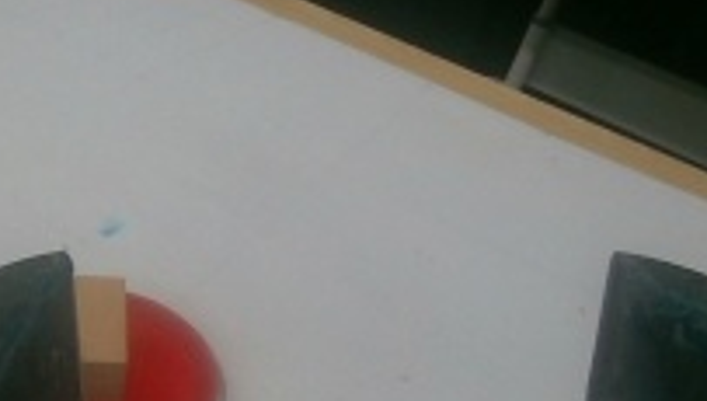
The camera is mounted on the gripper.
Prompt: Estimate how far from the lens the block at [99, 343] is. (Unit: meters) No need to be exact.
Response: 0.20 m

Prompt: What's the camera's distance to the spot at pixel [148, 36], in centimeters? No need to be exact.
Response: 46 cm

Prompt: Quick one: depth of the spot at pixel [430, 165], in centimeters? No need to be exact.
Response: 42 cm

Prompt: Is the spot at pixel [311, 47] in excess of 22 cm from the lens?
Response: Yes

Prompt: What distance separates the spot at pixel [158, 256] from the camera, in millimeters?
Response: 295 mm

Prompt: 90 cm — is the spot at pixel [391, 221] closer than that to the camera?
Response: Yes

